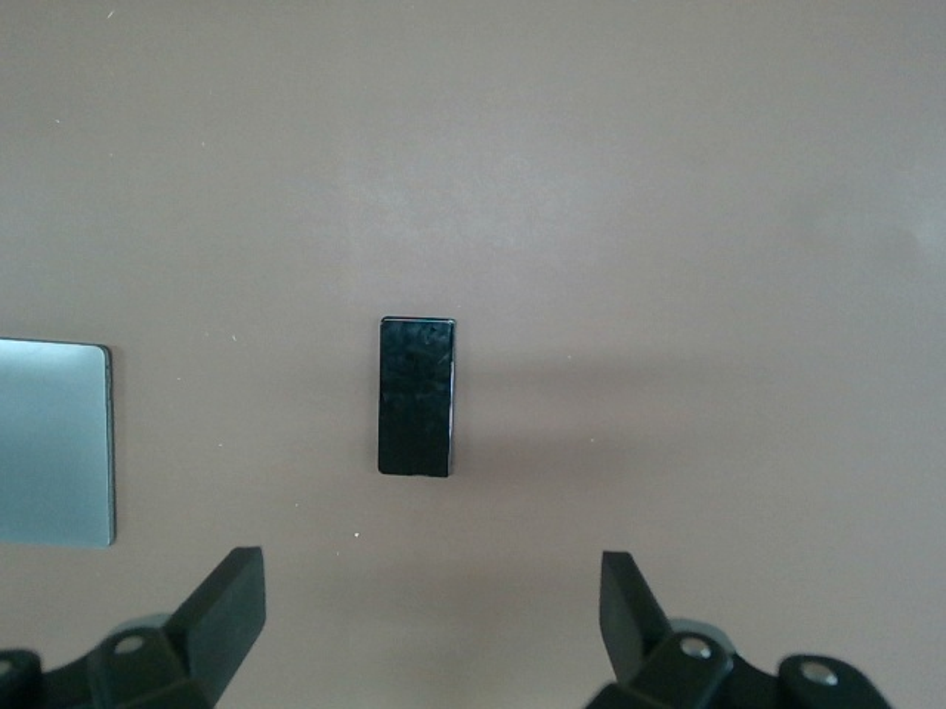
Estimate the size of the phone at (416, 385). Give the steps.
Actual size ≈ 15.5 cm
Endpoints: (415, 474), (418, 318)
Size in pixels = sqrt((418 - 415)^2 + (474 - 318)^2) = 156 px
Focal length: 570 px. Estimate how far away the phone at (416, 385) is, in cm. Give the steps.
Depth = focal length * actual size / size in pixels = 570 * 15.5 / 156 = 56.6 cm
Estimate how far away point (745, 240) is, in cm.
54.0
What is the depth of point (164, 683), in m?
0.098
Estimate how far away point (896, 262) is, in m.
0.539
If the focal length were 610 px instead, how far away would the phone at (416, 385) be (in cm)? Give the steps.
Depth = focal length * actual size / size in pixels = 610 * 15.5 / 156 = 60.6 cm
